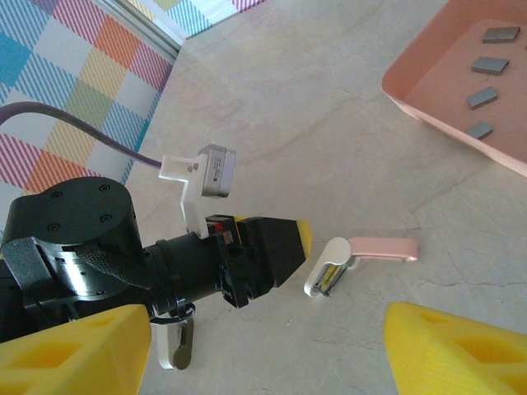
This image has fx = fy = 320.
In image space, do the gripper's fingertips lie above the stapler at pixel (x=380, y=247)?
No.
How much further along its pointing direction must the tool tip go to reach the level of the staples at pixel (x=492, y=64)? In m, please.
0.253 m in the pointing direction.
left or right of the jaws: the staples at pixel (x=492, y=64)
right
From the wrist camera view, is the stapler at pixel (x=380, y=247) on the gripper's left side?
No
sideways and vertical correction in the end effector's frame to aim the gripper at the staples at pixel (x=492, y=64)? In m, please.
You'd move 0.212 m right and 0.053 m up.
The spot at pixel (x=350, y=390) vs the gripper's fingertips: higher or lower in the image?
The spot at pixel (x=350, y=390) is lower in the image.
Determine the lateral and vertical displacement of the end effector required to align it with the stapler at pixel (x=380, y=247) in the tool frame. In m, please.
You'd move 0.112 m right and 0.103 m down.
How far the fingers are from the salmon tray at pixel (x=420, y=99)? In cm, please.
I estimate 32.4 cm.
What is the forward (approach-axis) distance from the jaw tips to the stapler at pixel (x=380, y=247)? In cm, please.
Roughly 18.5 cm.
